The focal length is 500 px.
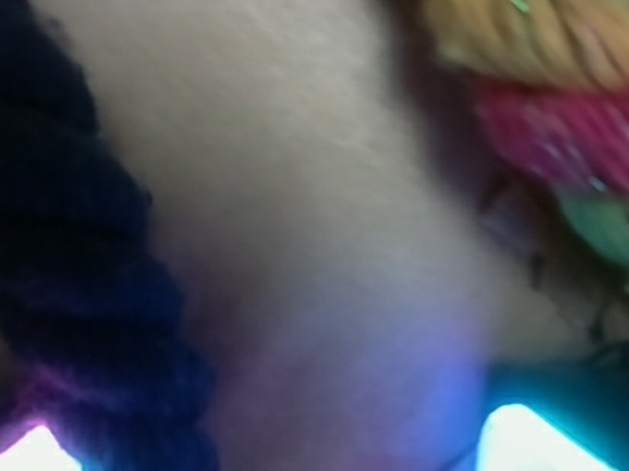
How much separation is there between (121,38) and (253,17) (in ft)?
0.05

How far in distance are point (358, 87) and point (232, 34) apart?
0.055ft

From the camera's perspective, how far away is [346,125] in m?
0.06

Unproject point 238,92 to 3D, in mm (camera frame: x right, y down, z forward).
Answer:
(-9, -17, 61)

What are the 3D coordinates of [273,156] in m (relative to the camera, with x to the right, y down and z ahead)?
(-0.005, -0.010, 0.063)

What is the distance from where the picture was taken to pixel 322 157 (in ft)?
0.21

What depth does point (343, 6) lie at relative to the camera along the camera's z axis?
62 mm

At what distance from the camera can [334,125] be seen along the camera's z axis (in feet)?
0.21

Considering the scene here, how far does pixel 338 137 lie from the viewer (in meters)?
0.06

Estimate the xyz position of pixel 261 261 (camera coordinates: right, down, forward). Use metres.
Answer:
(-0.007, 0.003, 0.065)

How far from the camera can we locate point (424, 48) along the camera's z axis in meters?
0.07

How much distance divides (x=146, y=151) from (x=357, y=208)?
27 millimetres

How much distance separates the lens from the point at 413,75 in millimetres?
65

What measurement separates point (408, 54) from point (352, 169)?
0.053ft

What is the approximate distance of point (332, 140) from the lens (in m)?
0.06

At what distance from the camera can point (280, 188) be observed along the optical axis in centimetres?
6.4
